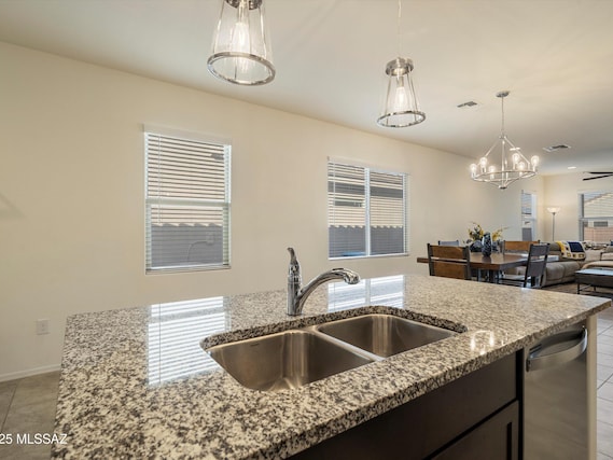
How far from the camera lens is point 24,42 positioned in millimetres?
2580

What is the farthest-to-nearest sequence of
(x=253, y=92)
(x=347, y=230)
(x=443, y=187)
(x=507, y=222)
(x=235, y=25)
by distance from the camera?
(x=507, y=222), (x=443, y=187), (x=347, y=230), (x=253, y=92), (x=235, y=25)

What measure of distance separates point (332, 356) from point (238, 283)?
2716mm

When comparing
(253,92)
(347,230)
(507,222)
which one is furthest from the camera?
(507,222)

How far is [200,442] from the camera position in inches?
18.7

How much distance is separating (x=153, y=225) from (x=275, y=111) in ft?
6.31

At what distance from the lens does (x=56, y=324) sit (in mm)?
2744

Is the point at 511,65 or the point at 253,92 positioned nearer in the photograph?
the point at 511,65

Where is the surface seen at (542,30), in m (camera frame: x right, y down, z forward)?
(1.71, -1.45, 2.25)

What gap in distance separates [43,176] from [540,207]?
34.1 feet

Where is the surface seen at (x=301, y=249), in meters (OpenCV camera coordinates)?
(-0.06, 0.25, 4.04)

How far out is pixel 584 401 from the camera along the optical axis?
1.21 meters

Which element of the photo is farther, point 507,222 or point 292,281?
point 507,222

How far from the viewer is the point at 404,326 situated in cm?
123

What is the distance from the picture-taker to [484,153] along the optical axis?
5.99m

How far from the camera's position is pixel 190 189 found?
336cm

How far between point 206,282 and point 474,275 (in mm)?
3167

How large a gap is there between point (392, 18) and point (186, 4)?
1371 mm

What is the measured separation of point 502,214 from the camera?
280 inches

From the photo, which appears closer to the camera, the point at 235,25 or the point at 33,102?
the point at 235,25

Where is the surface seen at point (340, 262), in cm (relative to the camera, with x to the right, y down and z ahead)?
(49, 45, 440)

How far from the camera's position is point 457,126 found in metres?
4.44

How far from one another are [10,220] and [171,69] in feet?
5.95
